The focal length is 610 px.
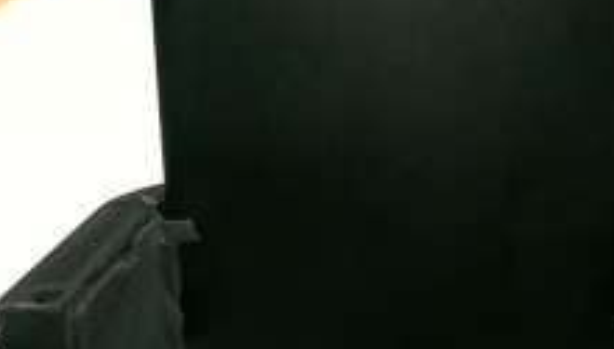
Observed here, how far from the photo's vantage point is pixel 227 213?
9.0cm

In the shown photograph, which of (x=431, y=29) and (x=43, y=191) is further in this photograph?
(x=43, y=191)

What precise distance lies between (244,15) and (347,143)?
0.075 ft

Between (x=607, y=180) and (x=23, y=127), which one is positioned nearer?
(x=607, y=180)

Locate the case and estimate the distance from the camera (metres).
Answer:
(406, 76), 0.084 metres

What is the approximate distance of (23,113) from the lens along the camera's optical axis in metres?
0.313

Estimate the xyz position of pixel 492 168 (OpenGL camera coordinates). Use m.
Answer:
(0.026, 0.001, -0.084)

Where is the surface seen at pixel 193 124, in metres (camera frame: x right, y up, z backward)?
(-0.016, 0.007, -0.089)

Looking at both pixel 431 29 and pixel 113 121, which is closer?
pixel 431 29

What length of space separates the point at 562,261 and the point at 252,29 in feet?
0.182

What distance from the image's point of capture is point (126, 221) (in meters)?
0.085

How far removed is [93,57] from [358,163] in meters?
0.288

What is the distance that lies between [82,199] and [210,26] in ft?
0.667

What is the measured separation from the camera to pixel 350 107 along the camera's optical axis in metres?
0.085

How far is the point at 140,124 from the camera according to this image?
0.982 feet

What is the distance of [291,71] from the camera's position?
8.6cm

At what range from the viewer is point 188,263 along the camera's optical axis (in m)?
0.092

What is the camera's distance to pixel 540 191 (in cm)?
8.4
